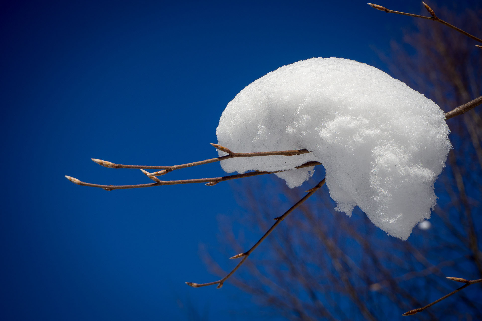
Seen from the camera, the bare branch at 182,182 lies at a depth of 225 mm.
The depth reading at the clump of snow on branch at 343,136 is 248 mm.
